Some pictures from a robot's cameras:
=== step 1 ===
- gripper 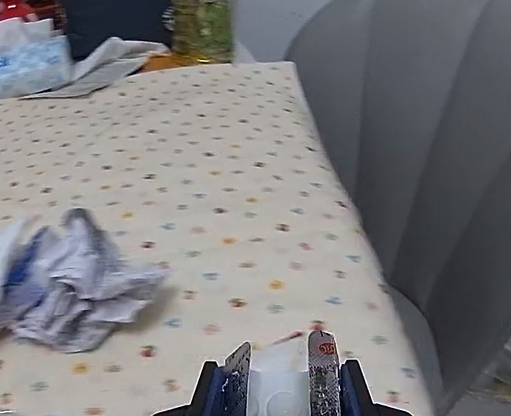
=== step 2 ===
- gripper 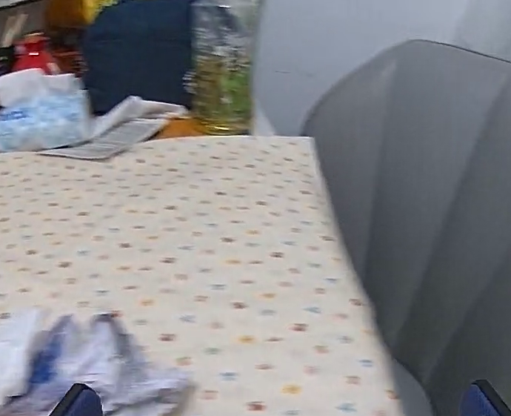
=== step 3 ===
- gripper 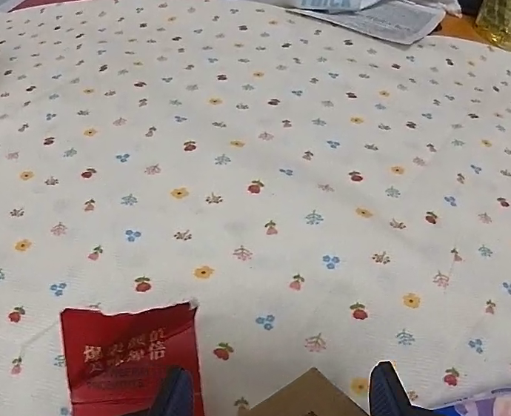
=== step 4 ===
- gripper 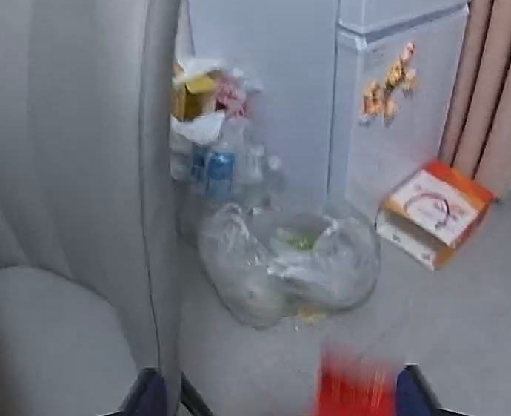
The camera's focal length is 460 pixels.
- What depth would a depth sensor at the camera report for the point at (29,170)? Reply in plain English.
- 49.0 centimeters or so.
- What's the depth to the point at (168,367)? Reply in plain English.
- Close to 42.1 centimeters.
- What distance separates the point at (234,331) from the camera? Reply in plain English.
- Roughly 98.6 centimeters from the viewpoint.
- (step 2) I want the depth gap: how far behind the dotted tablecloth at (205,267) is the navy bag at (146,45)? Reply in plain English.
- Something like 28.0 centimeters.
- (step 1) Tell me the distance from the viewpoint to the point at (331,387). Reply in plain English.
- That's 10.4 centimeters.
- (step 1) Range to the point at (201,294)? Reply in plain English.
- I'd say 25.5 centimeters.
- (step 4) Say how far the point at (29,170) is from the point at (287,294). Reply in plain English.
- Estimated: 58.9 centimeters.
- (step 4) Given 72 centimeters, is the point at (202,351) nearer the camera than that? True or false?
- False
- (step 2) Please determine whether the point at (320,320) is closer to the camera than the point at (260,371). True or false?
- False
